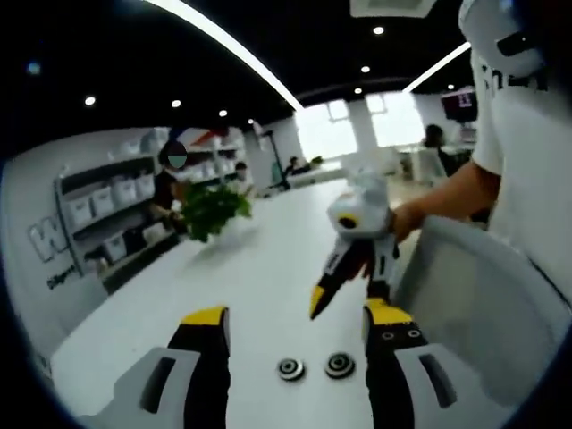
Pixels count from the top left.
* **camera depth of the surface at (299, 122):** 480cm
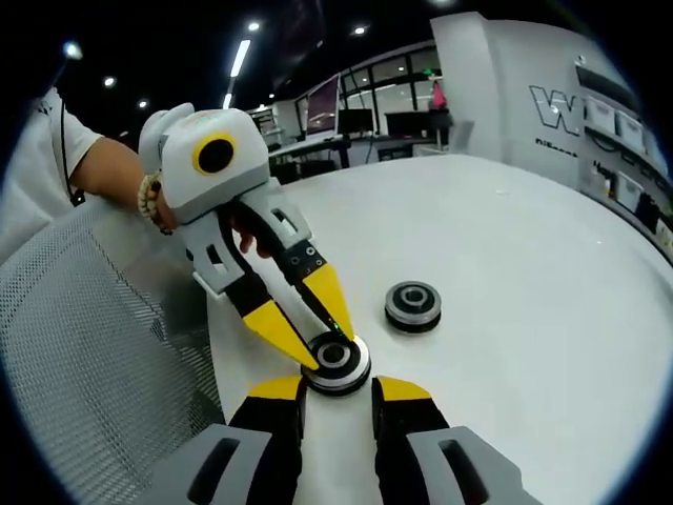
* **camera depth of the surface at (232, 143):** 10cm
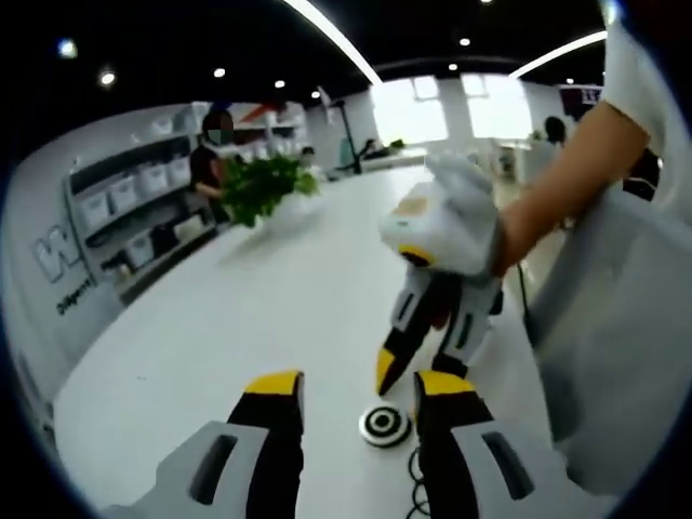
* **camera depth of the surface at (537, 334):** 20cm
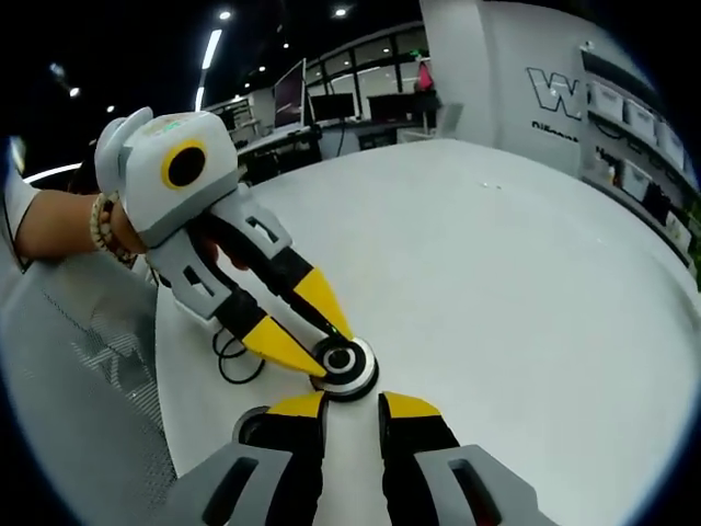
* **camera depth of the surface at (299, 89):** 50cm
